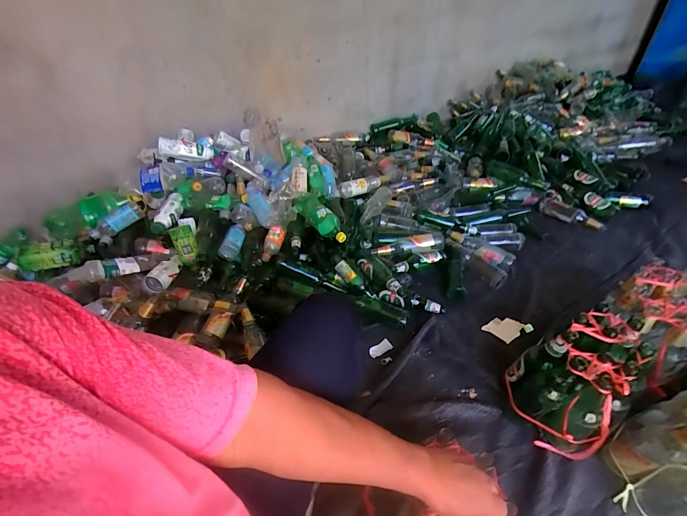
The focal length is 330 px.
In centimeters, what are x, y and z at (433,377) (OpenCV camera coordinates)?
(24.8, 33.1, 91.7)

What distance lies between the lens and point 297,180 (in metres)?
1.240

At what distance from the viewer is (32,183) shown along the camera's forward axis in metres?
1.142

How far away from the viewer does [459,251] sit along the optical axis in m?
1.248

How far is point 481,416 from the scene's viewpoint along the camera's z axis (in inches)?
32.36

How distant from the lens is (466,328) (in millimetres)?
1040

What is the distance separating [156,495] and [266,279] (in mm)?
932

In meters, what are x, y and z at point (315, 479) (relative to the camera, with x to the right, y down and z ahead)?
(-0.032, 0.254, 0.379)

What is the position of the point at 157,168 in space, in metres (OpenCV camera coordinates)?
(-0.624, -0.298, 1.109)

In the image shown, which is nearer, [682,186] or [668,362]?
[668,362]

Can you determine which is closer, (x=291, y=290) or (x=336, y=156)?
(x=291, y=290)

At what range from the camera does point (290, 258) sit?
1111 millimetres

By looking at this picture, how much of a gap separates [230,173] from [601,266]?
1386mm

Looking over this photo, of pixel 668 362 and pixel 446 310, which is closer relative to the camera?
pixel 668 362

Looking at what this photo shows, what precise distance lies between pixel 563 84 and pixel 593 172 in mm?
779

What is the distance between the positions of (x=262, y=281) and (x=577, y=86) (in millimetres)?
2140

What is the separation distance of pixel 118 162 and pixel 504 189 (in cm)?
155.6

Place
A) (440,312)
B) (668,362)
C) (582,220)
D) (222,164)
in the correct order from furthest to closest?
(582,220), (222,164), (440,312), (668,362)

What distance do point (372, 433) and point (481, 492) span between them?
0.182 metres

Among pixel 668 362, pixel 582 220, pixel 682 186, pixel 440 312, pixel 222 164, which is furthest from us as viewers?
pixel 682 186

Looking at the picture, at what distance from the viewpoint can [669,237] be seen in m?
1.272

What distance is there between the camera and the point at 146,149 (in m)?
1.275

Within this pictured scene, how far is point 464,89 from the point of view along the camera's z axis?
6.955 ft
